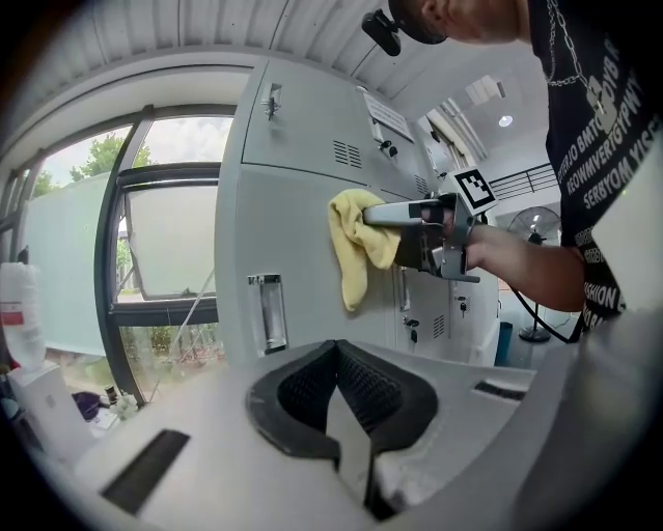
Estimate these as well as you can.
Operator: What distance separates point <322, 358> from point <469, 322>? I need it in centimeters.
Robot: 79.8 cm
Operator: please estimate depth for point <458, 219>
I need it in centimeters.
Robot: 15.7 cm
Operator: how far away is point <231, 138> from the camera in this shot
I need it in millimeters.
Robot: 196 mm
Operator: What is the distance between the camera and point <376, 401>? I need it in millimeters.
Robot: 63 mm
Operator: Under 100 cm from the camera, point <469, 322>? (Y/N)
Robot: Y
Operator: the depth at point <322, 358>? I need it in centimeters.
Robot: 8.9 cm
